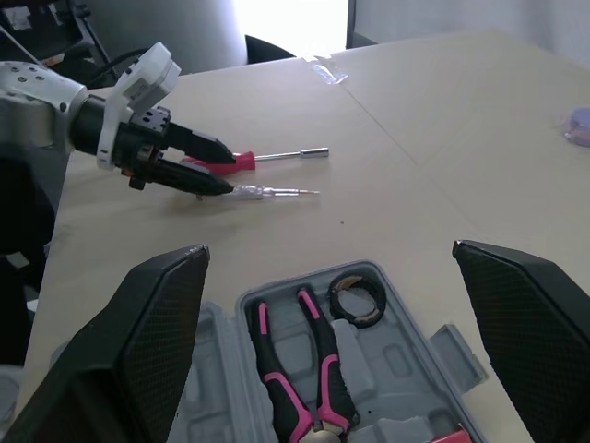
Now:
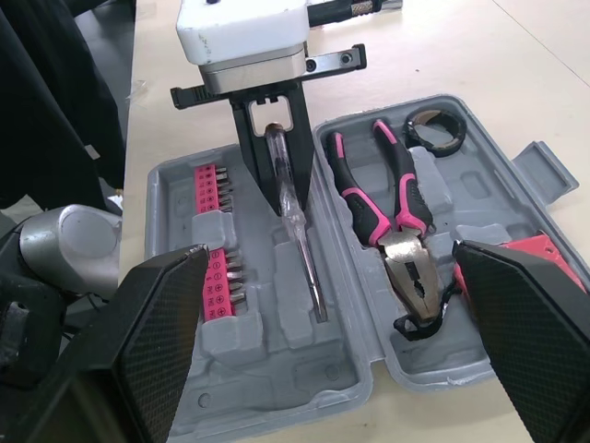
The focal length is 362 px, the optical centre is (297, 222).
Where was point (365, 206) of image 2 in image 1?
[286, 397]
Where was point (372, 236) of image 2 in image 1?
[293, 437]
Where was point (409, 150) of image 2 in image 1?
[332, 325]
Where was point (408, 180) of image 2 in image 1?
[330, 363]
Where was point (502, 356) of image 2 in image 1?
on the gripper
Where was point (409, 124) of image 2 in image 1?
[333, 291]
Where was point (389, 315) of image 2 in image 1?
out of view
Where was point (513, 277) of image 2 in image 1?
on the gripper
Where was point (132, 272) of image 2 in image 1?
on the gripper
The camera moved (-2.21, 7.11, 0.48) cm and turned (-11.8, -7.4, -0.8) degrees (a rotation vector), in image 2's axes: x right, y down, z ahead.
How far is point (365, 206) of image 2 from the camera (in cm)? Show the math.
Match in image 1: (286, 397)
Lens distortion: small
Without the rotation = (286, 397) rotated by (11.8, 7.4, 0.8) degrees = (330, 313)
Shift in y = 313 - 206 = 107 px
Pixels from centre = 313 - 222 = 91 px
Depth = (focal length * move down - pixels from centre * move ahead) / shift = (362 * 7.11 - 91 * 0.48) / 107 = (2573.82 - 43.68) / 107 = 2530.14 / 107 = 23.6 cm
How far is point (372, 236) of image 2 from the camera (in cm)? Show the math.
Match in image 1: (293, 437)
Lens distortion: small
Without the rotation = (293, 437) rotated by (11.8, 7.4, 0.8) degrees = (336, 347)
Shift in y = 347 - 236 = 111 px
Pixels from centre = 347 - 222 = 125 px
Depth = (focal length * move down - pixels from centre * move ahead) / shift = (362 * 7.11 - 125 * 0.48) / 111 = (2573.82 - 60) / 111 = 2513.82 / 111 = 22.6 cm
